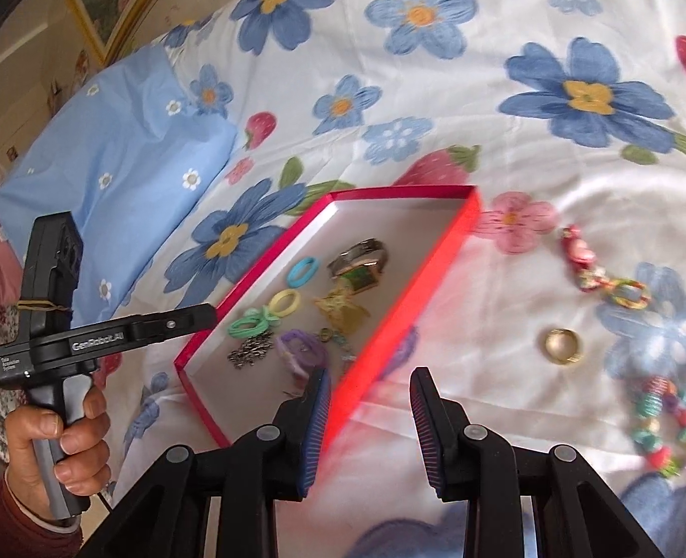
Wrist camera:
How much distance separates the camera from the spot at column 297, row 509? Tell me briefly.

It's about 14.4 centimeters away.

Is the spot at column 391, row 175 further back in the scene than the spot at column 584, row 465? True or false?

True.

In terms of distance from the camera, does the spot at column 257, row 529 exceed the spot at column 560, row 365? True or false?

False.

